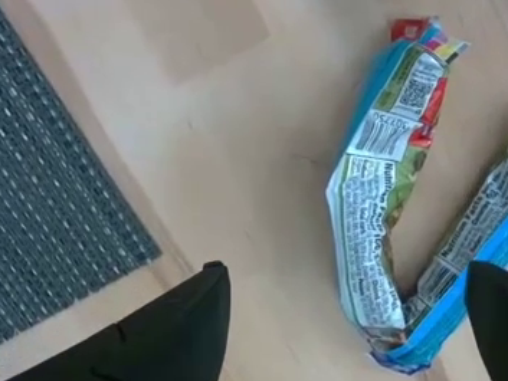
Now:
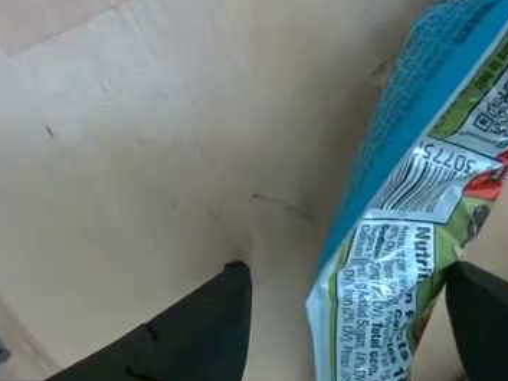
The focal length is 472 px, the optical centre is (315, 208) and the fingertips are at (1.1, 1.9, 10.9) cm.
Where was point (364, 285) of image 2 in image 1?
[356, 190]
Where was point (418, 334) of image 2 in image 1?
[390, 223]
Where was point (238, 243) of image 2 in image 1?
[287, 181]
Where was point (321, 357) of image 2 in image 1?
[336, 224]
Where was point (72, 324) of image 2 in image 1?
[197, 234]
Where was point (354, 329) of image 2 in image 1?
[352, 211]
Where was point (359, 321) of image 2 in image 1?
[354, 206]
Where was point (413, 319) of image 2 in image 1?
[386, 213]
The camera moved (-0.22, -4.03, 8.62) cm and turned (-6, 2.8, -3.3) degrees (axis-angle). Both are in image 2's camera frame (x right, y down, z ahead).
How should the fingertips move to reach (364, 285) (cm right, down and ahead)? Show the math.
Match in image 1: (356, 190)
Lens distortion: small
Without the rotation = (356, 190) rotated by (6, -2.8, 3.3) degrees = (336, 142)
Parallax in y = 142 − 285 = -143 px
Pixels from centre = 142 − 208 = -66 px
Depth = (focal length × move down − pixels from centre × move ahead) ÷ parallax = (472 × (-4.03) − (-66) × 8.62) ÷ (-143) = (-1902.16 − (-568.92)) ÷ (-143) = -1333.24 ÷ (-143) = 9.3 cm
Right of the camera = (x − centre x) × depth ÷ focal length = (364 − 315) × 9.3 ÷ 472 = 1.0 cm
Down from the camera = (y − centre y) × depth ÷ focal length = (285 − 208) × 9.3 ÷ 472 = 1.5 cm
Offset = (right, down, depth) − fingertips = (1.0, 1.5, 9.3) − (1.1, 1.9, 10.9) = (-0.1, -0.4, -1.6) cm
Between the fingers? yes
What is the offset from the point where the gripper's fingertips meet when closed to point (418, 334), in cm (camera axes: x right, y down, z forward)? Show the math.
Match in image 1: (390, 223)
Lens distortion: small
Without the rotation = (390, 223) rotated by (6, -2.8, 3.3) degrees = (367, 177)
Parallax in y = 177 − 334 = -157 px
Pixels from centre = 177 − 208 = -31 px
Depth = (focal length × move down − pixels from centre × move ahead) ÷ parallax = (472 × (-4.03) − (-31) × 8.62) ÷ (-157) = (-1902.16 − (-267.22)) ÷ (-157) = -1634.94 ÷ (-157) = 10.4 cm
Right of the camera = (x − centre x) × depth ÷ focal length = (418 − 315) × 10.4 ÷ 472 = 2.3 cm
Down from the camera = (y − centre y) × depth ÷ focal length = (334 − 208) × 10.4 ÷ 472 = 2.8 cm
Offset = (right, down, depth) − fingertips = (2.3, 2.8, 10.4) − (1.1, 1.9, 10.9) = (1.2, 0.9, -0.5) cm
Between the fingers? yes
